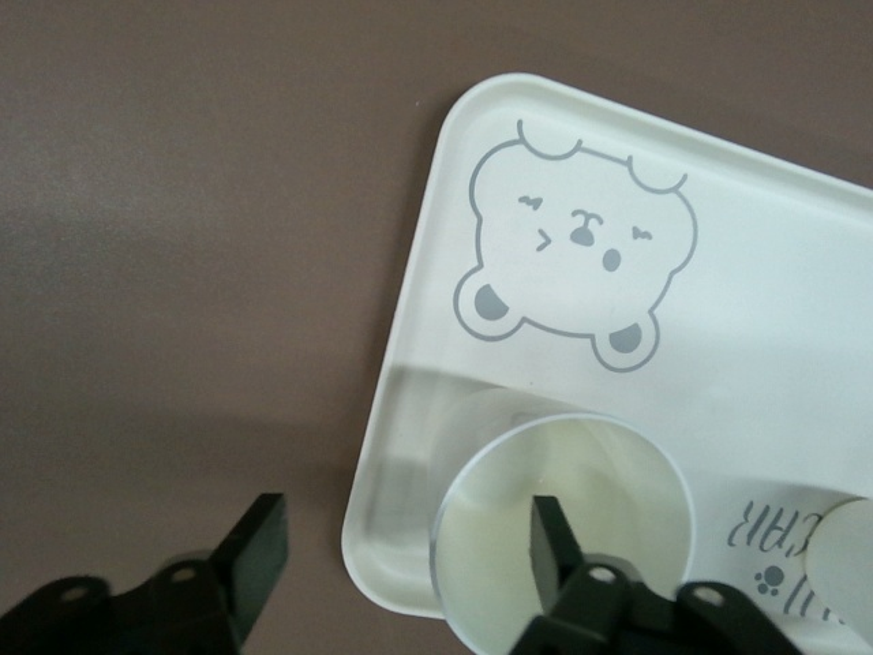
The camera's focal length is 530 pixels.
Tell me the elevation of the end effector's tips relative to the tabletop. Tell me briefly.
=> I'd estimate 5.8 centimeters.
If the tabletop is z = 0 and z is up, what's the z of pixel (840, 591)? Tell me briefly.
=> It's 2.1 centimeters up.
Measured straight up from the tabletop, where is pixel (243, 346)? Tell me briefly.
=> Its height is 0.0 centimeters.
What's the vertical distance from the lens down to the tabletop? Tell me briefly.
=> It's 21.5 centimeters up.
